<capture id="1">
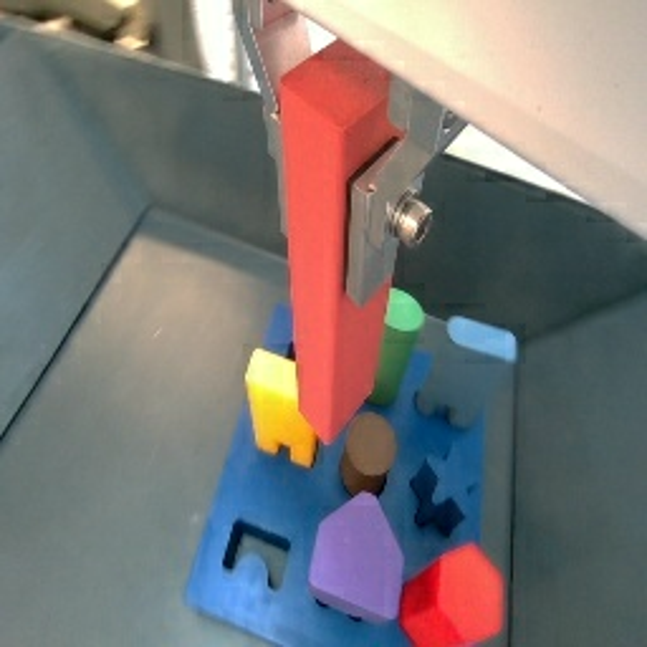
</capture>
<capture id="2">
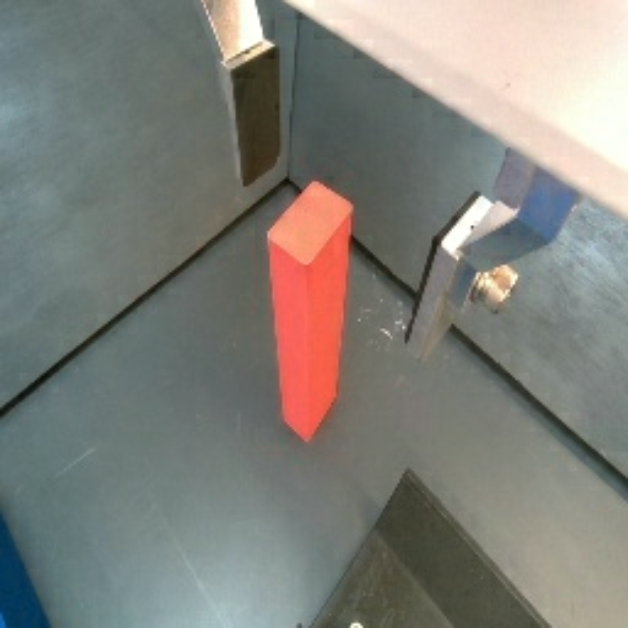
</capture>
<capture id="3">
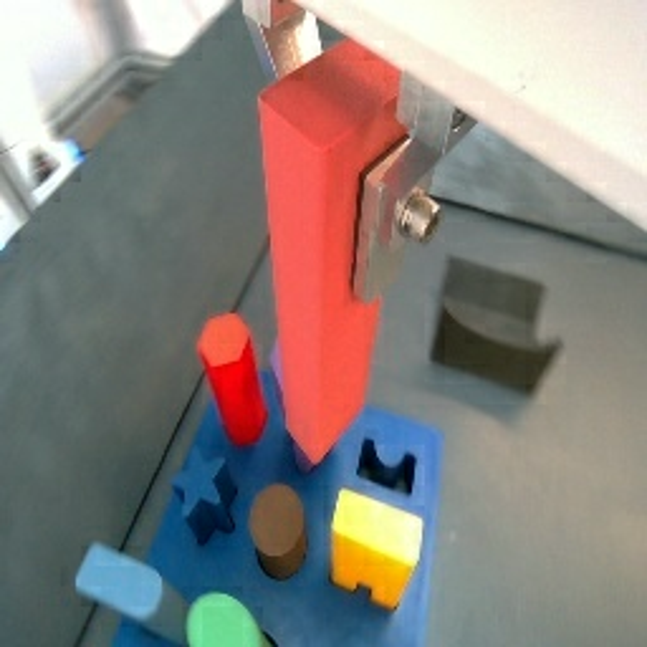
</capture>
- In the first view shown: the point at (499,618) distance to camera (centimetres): 22.3
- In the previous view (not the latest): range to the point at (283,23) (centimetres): 39.7
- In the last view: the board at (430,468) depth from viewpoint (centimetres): 36.1
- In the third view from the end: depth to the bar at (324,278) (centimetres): 14.2
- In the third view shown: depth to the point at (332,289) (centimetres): 14.1
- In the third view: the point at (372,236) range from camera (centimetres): 12.9
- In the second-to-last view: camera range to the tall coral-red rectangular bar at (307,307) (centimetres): 19.7
